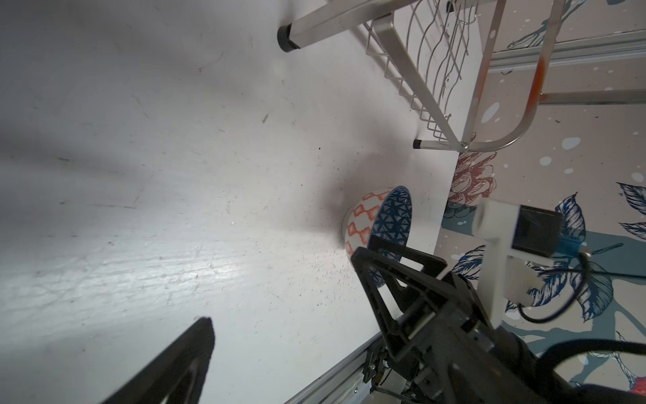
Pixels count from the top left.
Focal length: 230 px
Is the separation between the surface at x=215, y=145 and the camera under 6 centimetres? (Y/N)
N.
Is the separation between the surface at x=60, y=369 and the camera under 22 centimetres? (Y/N)
Y.
Is the separation between the surface at x=215, y=272 and the camera under 39 centimetres? (Y/N)
Y.
Is the separation between the surface at x=160, y=84 and the camera under 5 centimetres? (Y/N)
N.
Is the separation between the surface at x=457, y=369 and the camera under 4.1 centimetres? (Y/N)
N.
Is the separation between the surface at x=459, y=390 and the camera under 18 centimetres? (Y/N)
Y.
